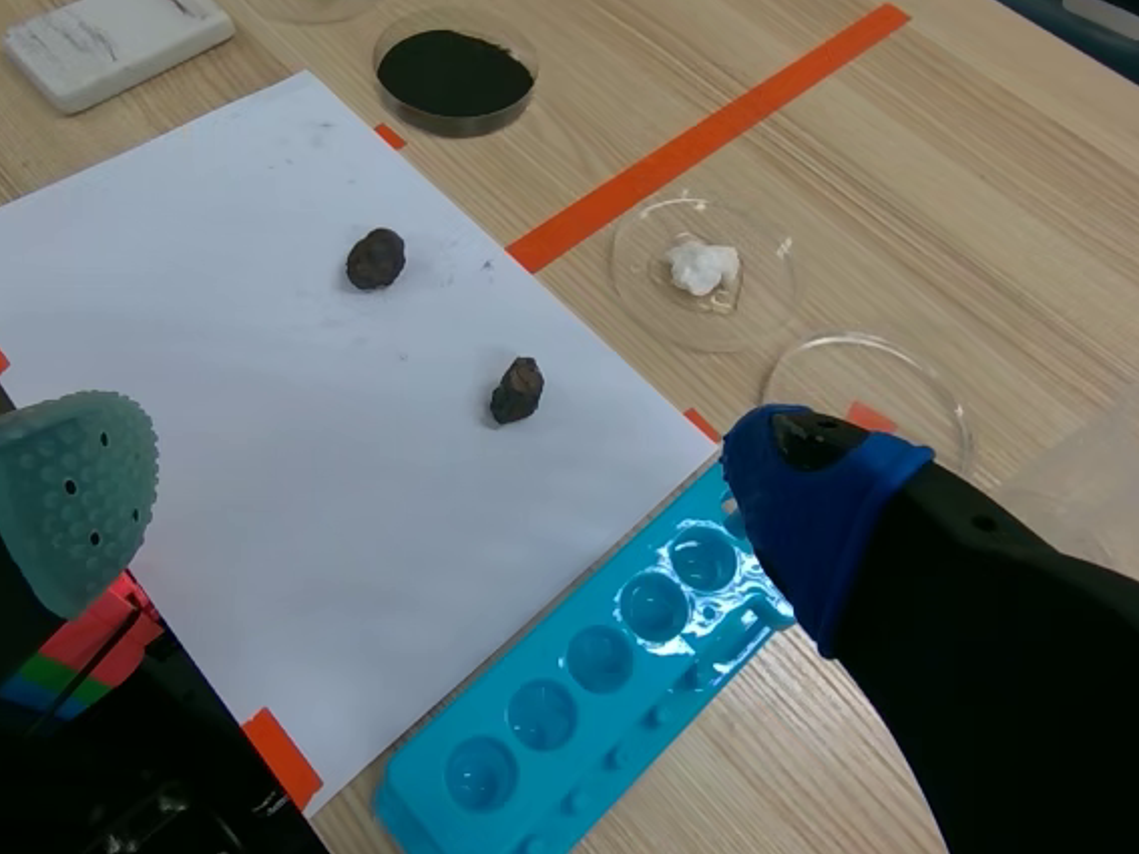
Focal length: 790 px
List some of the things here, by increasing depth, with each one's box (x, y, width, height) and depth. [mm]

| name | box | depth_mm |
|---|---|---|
| dark brown rock | [490, 358, 54, 66] | 317 |
| dark brown rock | [346, 227, 60, 62] | 345 |
| clear petri dish | [761, 332, 213, 144] | 356 |
| white crumpled lump | [667, 237, 72, 60] | 361 |
| clear petri dish | [611, 193, 187, 159] | 372 |
| clear petri dish | [374, 6, 166, 131] | 422 |
| petri dish with black powder | [374, 8, 164, 129] | 425 |
| clear plastic container | [374, 6, 166, 131] | 447 |

